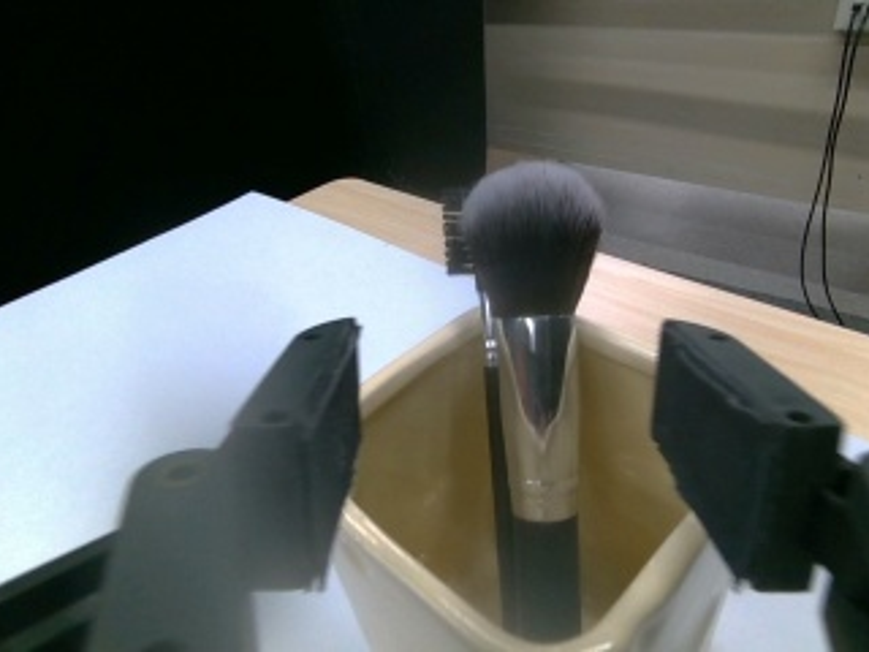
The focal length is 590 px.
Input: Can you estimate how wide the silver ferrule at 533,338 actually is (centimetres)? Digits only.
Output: 1.8
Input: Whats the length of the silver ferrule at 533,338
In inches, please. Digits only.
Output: 1.9
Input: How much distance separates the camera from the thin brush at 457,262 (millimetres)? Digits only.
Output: 156
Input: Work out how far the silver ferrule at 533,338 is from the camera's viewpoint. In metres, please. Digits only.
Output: 0.140
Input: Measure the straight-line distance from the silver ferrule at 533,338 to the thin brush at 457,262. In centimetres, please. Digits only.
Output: 3.1
